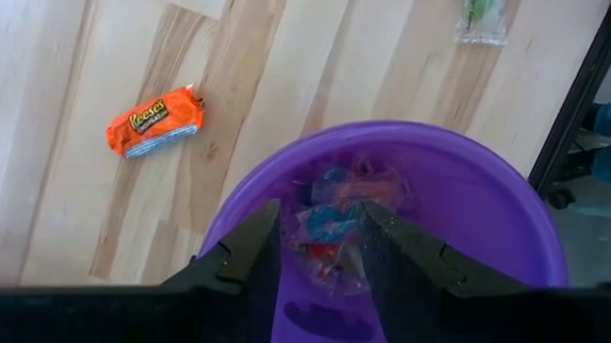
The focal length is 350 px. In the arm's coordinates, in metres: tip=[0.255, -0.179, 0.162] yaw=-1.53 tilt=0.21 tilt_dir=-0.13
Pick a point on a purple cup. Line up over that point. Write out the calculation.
Purple cup: pixel (479, 162)
Going straight down, the gripper lands at: (295, 149)
Offset right in the image ≈ 0.070 m
Offset up in the image ≈ 0.011 m (as if seen from straight overhead; perspective puts the point's pixel below the landing spot)
Image right, in the arm's axes = (cos(yaw), sin(yaw)) = (cos(-1.53), sin(-1.53)) = (0.041, -0.999)
Image up, in the arm's axes = (-sin(yaw), cos(yaw)) = (0.999, 0.041)
Move = offset right × image right + offset up × image up = 0.070 × (0.041, -0.999) + 0.011 × (0.999, 0.041) = (0.014, -0.069) m
New position = tip + move = (0.255, -0.179) + (0.014, -0.069) = (0.269, -0.248) m
Length of the move = √(0.014² + (-0.069)²) = 0.070 m
Lined up to begin with (within 0.02 m)? 0.070 ≥ 0.02, so no
